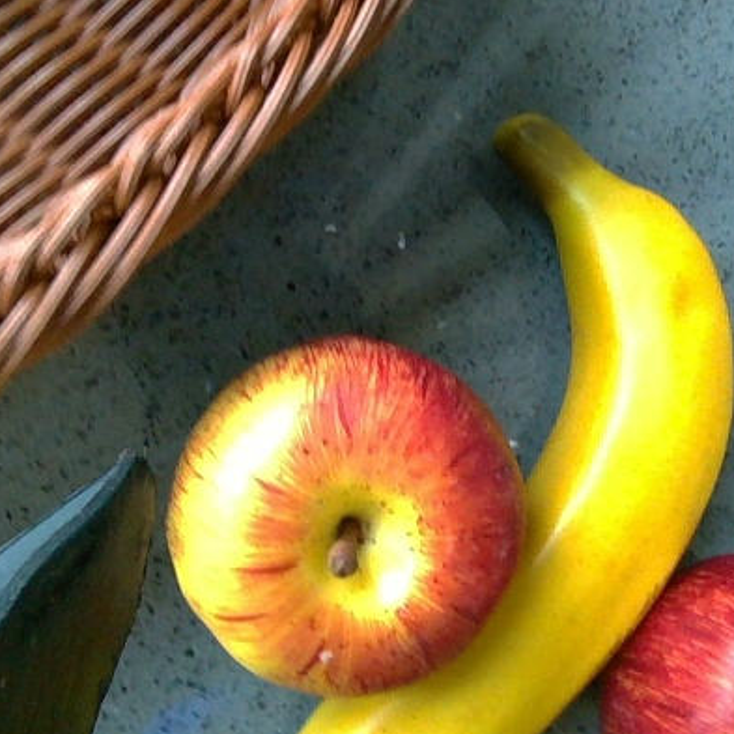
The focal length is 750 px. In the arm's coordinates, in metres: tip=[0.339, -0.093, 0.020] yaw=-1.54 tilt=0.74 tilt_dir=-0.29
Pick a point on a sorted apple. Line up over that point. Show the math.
Sorted apple: pixel (348, 508)
Where the gripper would land: (370, 471)
Error right in the image: about -0.002 m
Error up in the image: about -0.008 m
Image right, in the arm's axes = (cos(yaw), sin(yaw)) = (cos(-1.54), sin(-1.54)) = (0.031, -1.000)
Image up, in the arm's axes = (-sin(yaw), cos(yaw)) = (1.000, 0.031)
Move = error right * image right + error up * image up = -0.002 * (0.031, -1.000) + (-0.008) * (1.000, 0.031) = (-0.008, 0.002) m
Target = tip + move = (0.339, -0.093) + (-0.008, 0.002) = (0.331, -0.091) m
Length of the move = sqrt((-0.008)^2 + 0.002^2) = 0.008 m
Lined up before moving (within 0.02 m)? 0.008 < 0.02, so yes
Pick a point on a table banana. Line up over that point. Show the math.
Table banana: pixel (621, 482)
Where the gripper would land: (370, 471)
Error right in the image: about 0.069 m
Error up in the image: about -0.003 m
Image right, in the arm's axes = (cos(yaw), sin(yaw)) = (cos(-1.54), sin(-1.54)) = (0.031, -1.000)
Image up, in the arm's axes = (-sin(yaw), cos(yaw)) = (1.000, 0.031)
Move = error right * image right + error up * image up = 0.069 * (0.031, -1.000) + (-0.003) * (1.000, 0.031) = (-0.001, -0.069) m
Target = tip + move = (0.339, -0.093) + (-0.001, -0.069) = (0.338, -0.162) m
Length of the move = sqrt((-0.001)^2 + (-0.069)^2) = 0.069 m
Lined up before moving (within 0.02 m)? 0.069 >= 0.02, so no
